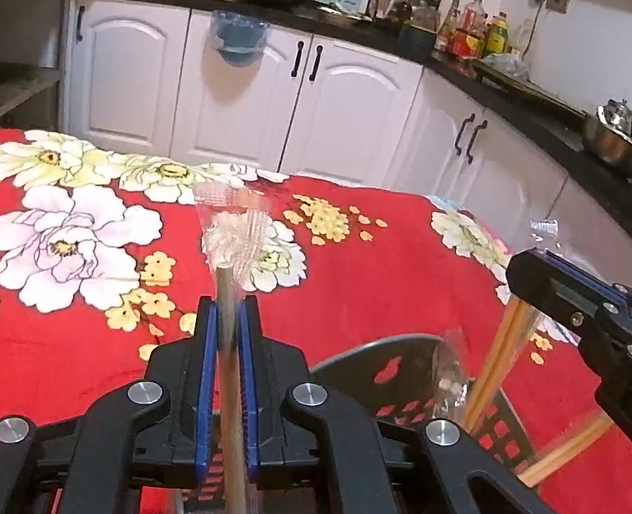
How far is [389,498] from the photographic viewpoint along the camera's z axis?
0.195ft

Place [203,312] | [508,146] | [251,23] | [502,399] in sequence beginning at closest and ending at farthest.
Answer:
1. [203,312]
2. [502,399]
3. [508,146]
4. [251,23]

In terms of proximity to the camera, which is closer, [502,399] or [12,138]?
[502,399]

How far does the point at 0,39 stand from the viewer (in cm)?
103.8

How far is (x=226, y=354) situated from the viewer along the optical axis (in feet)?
0.36

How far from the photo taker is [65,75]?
1197 mm

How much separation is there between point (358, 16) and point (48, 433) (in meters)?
1.77

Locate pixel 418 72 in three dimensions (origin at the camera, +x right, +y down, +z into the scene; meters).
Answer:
(0.381, -0.622, 1.365)

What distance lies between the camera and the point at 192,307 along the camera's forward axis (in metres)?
0.34

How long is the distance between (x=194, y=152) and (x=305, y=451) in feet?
4.97

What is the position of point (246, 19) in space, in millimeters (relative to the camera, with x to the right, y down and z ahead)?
(-189, -727, 1160)

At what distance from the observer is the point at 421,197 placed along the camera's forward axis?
62.9cm

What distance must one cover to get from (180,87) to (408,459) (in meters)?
1.44

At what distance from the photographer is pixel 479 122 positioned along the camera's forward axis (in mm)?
1041

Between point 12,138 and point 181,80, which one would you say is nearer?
point 12,138

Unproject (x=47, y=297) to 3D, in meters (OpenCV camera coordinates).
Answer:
(-0.213, 0.038, 0.295)

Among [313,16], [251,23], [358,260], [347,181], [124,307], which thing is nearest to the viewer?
[124,307]

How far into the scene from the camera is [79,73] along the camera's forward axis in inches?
47.37

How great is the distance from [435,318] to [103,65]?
1334 mm

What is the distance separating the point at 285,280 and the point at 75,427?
33.6cm

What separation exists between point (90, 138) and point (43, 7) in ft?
1.72

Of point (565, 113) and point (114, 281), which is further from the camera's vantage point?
point (565, 113)

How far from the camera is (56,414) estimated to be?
0.23 metres
